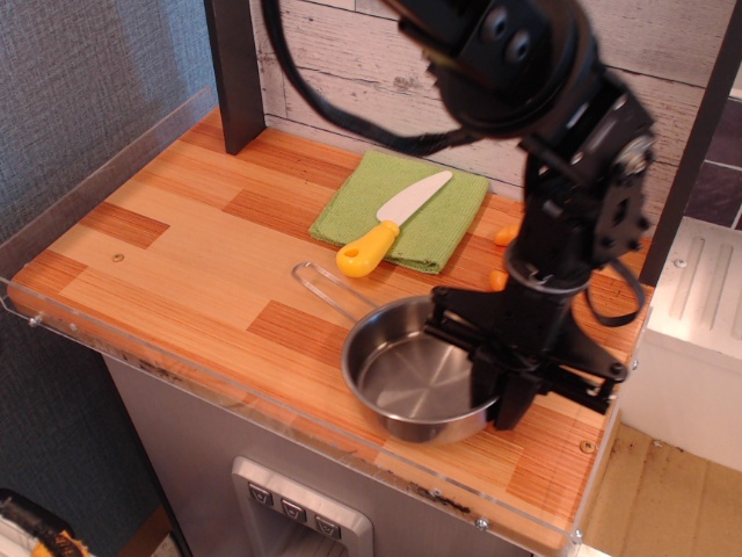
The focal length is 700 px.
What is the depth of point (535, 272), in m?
0.316
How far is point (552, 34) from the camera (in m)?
0.196
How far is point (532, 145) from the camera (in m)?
0.295
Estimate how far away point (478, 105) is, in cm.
21.2
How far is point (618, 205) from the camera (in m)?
0.279
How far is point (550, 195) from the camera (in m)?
0.302
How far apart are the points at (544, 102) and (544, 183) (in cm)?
11.7
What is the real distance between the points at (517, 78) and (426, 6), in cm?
4.2
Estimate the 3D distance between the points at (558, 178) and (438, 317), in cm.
10.0
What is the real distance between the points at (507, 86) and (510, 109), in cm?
1.0
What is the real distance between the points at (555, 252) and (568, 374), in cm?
8.3
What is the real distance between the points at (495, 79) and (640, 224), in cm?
14.2
